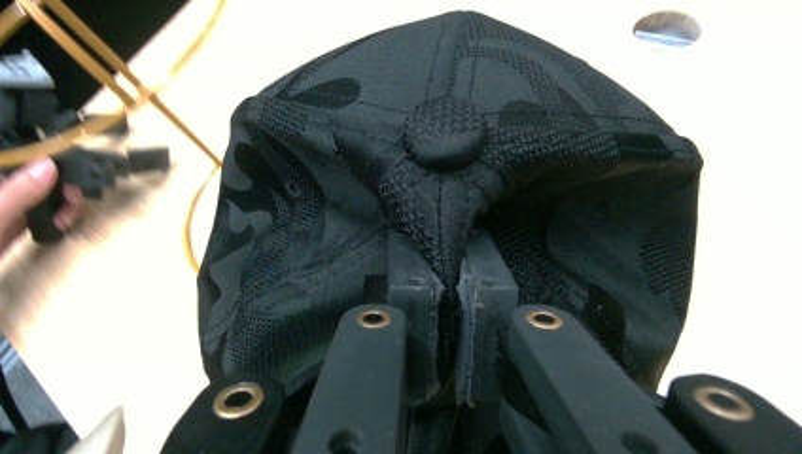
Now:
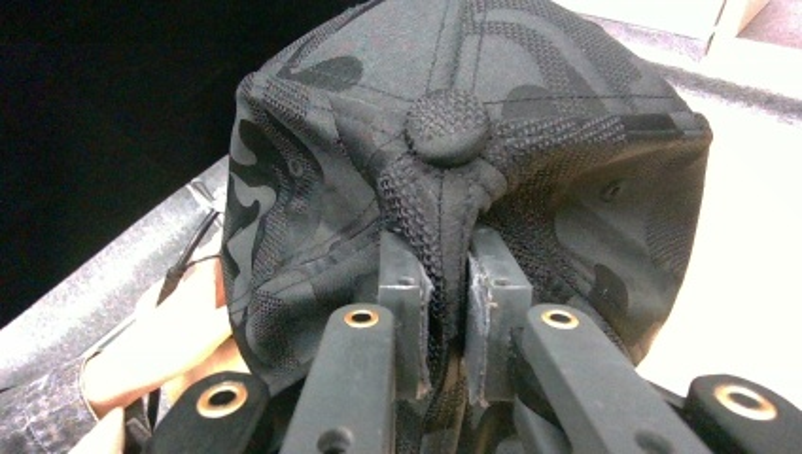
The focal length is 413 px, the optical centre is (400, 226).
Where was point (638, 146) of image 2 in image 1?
moved
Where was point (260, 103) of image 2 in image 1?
moved
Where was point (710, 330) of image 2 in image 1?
hidden
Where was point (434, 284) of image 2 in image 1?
moved
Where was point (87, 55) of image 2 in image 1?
out of view
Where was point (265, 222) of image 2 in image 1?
moved
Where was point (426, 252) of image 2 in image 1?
moved
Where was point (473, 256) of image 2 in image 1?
moved
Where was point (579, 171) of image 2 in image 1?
moved
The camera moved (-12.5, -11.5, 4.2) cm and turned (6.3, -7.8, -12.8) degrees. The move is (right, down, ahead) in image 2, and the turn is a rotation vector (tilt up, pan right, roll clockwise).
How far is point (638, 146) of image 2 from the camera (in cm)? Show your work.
Match in image 1: it moved, so can't triangulate
Estimated depth ≈ 9.8 cm
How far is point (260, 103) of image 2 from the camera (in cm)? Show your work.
Match in image 1: it moved, so can't triangulate
Estimated depth ≈ 11.5 cm
